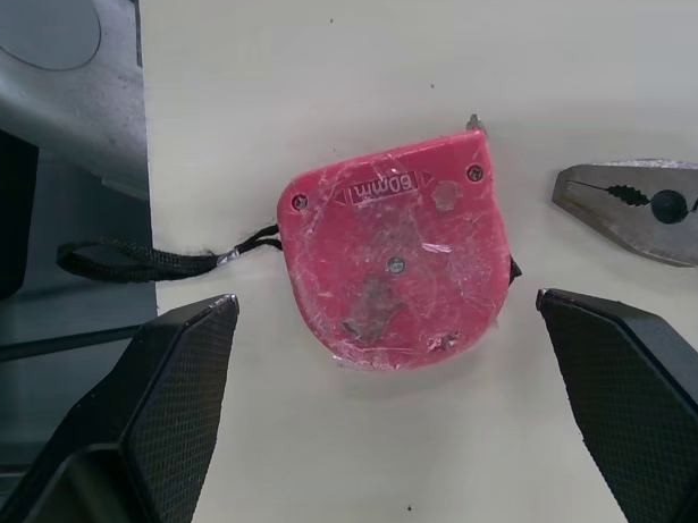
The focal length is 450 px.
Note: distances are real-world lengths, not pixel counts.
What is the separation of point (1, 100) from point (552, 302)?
240 millimetres

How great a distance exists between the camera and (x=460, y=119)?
13.0 centimetres

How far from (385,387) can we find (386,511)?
0.034 meters

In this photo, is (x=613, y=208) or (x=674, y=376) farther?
(x=613, y=208)

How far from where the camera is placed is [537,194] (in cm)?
12.9

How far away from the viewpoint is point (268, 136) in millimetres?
132

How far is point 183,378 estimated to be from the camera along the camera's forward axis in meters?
0.071

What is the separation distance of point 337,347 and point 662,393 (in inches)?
2.67

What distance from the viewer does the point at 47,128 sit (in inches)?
8.41

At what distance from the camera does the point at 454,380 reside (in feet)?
0.405

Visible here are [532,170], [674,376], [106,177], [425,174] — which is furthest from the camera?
[106,177]

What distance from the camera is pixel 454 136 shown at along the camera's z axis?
0.358ft

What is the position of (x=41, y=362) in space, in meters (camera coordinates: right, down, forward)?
(-0.554, 0.182, 0.788)

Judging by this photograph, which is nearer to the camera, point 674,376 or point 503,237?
point 674,376

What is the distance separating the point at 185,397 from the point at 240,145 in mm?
84

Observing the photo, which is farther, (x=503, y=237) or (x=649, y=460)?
(x=503, y=237)

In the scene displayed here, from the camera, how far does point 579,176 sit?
125 millimetres

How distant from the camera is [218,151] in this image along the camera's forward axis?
0.435ft

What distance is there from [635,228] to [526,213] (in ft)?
0.092

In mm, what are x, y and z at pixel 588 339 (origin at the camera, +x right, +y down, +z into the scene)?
(44, 14, 82)

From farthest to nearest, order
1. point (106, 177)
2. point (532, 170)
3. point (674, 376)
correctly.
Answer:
point (106, 177)
point (532, 170)
point (674, 376)

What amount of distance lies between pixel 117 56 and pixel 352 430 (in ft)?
0.719

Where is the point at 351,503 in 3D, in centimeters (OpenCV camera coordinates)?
(0.1, 6.7, 12.2)
